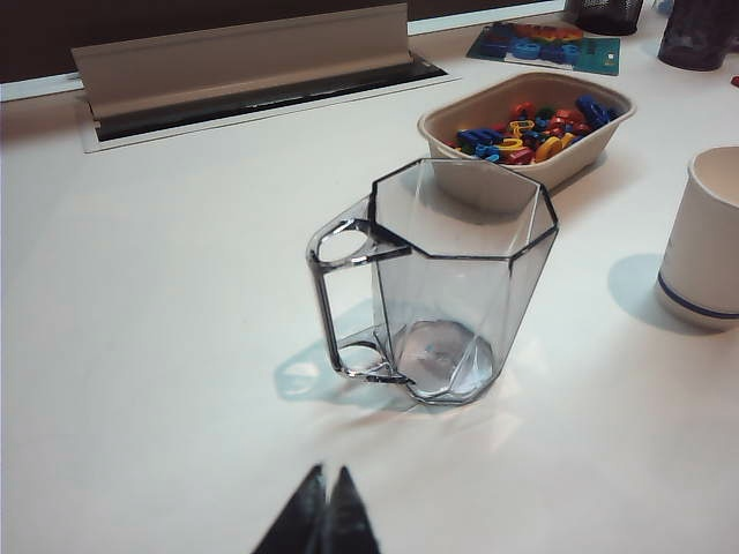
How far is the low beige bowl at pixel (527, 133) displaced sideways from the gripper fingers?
12.9 cm to the right
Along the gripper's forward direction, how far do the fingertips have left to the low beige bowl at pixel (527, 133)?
38.1 cm
